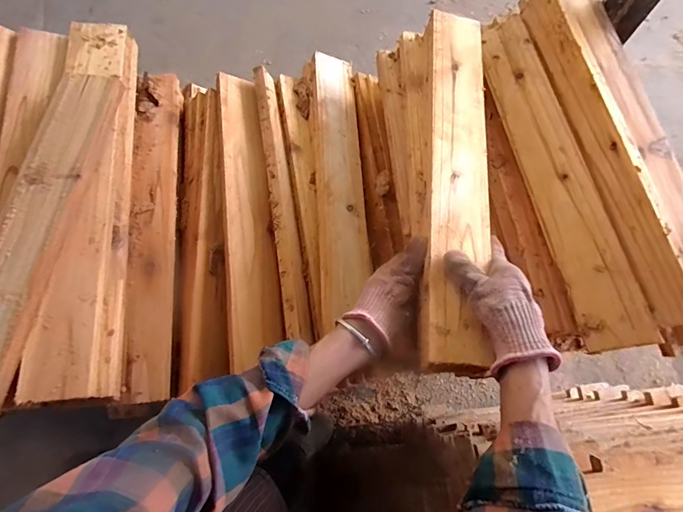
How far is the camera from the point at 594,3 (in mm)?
570

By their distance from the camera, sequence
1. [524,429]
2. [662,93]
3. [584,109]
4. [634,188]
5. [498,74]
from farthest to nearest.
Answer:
1. [662,93]
2. [498,74]
3. [584,109]
4. [634,188]
5. [524,429]

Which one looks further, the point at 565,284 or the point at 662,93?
the point at 662,93

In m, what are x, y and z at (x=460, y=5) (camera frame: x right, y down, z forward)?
(0.557, -1.176, 1.781)

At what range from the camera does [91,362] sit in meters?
0.425

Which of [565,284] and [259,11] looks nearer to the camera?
[565,284]

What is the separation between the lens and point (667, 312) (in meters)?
0.409

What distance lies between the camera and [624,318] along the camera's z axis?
0.434m

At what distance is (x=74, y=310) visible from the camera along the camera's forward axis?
0.439 meters

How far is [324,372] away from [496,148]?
16.29 inches

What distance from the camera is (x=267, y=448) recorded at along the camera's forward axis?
1.234 ft

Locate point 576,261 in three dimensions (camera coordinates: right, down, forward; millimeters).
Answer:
(290, 7, 468)

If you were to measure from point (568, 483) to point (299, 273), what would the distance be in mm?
369

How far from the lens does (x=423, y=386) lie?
4.218 feet

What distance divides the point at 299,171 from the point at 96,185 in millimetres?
272

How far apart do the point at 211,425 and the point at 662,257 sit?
1.627 feet

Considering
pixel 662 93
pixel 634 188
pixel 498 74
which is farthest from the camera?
pixel 662 93

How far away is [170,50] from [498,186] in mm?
1542

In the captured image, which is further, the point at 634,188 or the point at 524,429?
the point at 634,188

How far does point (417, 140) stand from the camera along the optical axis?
50.3 cm

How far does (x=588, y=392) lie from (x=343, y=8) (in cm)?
182.7

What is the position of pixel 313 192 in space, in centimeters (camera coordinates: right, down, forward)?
(-4.4, -9.9, 58.8)

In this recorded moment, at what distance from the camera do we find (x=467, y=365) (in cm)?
38.0
